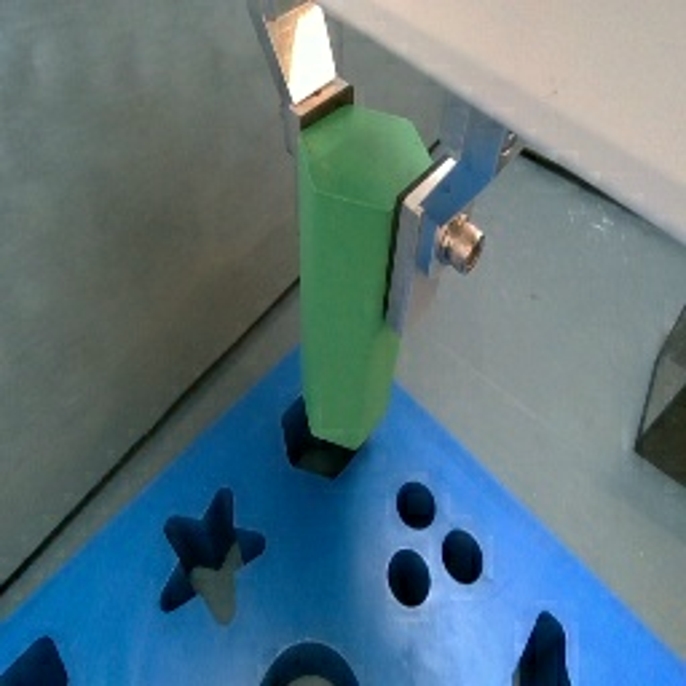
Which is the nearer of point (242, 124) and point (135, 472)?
point (135, 472)

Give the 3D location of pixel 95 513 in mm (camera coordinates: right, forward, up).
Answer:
(-138, 240, -72)

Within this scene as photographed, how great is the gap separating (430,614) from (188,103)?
277mm

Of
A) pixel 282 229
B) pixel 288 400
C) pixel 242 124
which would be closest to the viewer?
pixel 288 400

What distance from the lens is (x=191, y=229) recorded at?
29.0cm

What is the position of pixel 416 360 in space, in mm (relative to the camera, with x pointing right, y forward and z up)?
(60, 311, -8)

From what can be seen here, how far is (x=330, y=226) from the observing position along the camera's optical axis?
129mm

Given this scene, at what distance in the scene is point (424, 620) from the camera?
6.89 inches

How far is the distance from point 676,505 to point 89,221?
386 millimetres

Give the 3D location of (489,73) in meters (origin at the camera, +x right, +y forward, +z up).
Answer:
(0.027, 0.073, 0.036)

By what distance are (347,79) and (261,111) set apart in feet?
0.314

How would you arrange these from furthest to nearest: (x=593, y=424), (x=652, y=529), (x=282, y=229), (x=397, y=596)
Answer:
1. (x=282, y=229)
2. (x=593, y=424)
3. (x=652, y=529)
4. (x=397, y=596)

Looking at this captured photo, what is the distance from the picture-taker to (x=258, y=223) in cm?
32.3

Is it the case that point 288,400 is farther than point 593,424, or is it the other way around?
point 593,424

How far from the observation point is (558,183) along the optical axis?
0.445 m

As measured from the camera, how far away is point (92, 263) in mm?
249

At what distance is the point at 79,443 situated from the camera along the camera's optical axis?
239 mm

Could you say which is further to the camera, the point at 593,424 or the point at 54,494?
the point at 593,424

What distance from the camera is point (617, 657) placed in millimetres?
171

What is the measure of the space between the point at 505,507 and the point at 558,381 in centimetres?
14.0

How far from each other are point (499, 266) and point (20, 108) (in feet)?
1.153

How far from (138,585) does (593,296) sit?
372 millimetres

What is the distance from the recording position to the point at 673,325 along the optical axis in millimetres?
318
